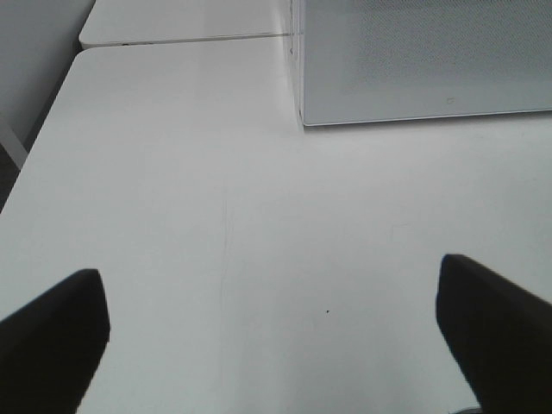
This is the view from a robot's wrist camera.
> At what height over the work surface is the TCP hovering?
9.8 inches
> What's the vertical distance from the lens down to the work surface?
14.2 inches
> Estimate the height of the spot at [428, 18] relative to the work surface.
5.6 inches
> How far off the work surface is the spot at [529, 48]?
4.0 inches
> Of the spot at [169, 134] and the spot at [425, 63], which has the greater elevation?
the spot at [425, 63]
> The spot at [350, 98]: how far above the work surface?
2.1 inches
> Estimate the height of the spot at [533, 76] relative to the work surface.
2.5 inches
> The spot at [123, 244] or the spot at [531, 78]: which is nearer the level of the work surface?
the spot at [123, 244]
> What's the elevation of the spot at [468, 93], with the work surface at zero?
1.8 inches
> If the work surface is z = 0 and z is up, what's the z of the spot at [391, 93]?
2.1 inches
